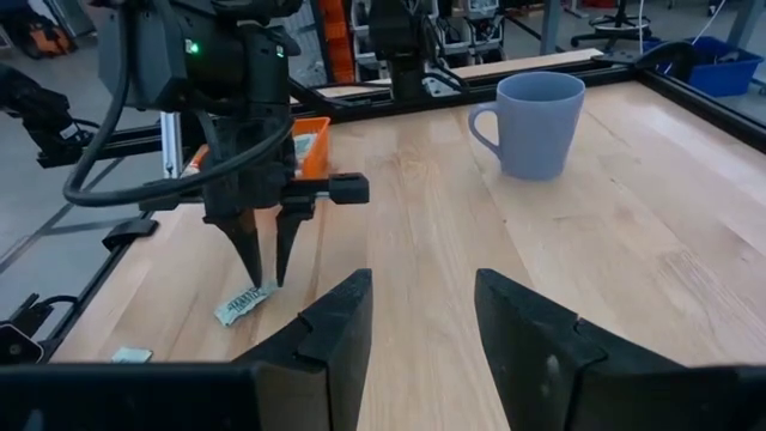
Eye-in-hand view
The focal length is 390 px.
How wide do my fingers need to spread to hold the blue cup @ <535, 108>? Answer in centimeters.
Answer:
About 10.9 centimeters, judging by the image.
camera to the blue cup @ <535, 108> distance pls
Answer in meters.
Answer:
Around 0.379 meters.
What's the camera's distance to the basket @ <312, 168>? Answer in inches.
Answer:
Approximately 18.4 inches.
